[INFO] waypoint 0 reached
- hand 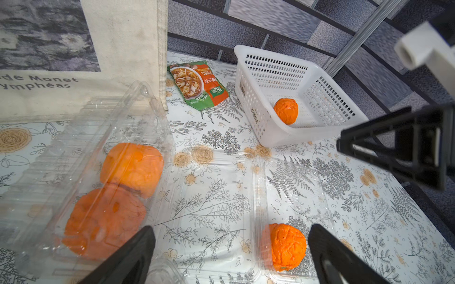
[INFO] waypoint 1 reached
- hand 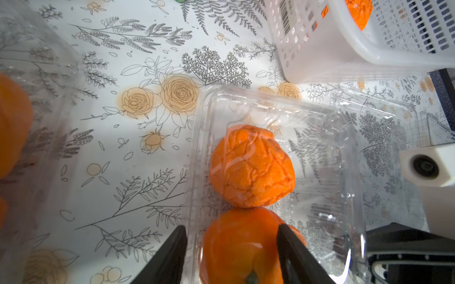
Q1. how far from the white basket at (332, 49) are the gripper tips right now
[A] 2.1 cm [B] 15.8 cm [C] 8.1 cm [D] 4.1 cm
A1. [B]

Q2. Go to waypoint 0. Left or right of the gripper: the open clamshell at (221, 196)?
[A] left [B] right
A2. [A]

